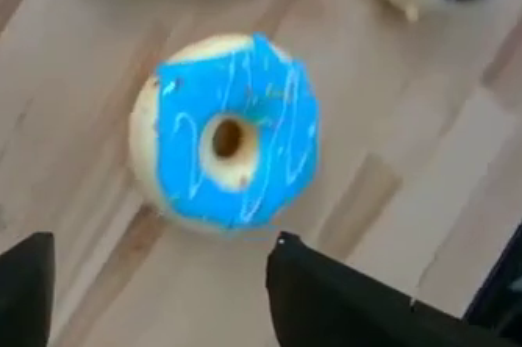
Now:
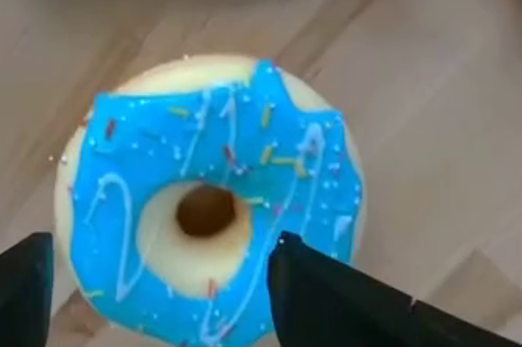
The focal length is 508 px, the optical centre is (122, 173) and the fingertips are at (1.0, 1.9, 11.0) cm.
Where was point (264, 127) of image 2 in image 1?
[267, 71]
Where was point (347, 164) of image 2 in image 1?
[311, 92]
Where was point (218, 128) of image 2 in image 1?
[241, 75]
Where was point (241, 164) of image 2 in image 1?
[255, 98]
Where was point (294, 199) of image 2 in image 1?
[285, 117]
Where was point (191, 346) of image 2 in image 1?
[235, 224]
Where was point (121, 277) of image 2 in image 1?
[192, 181]
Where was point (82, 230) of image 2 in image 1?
[165, 153]
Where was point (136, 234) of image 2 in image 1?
[198, 151]
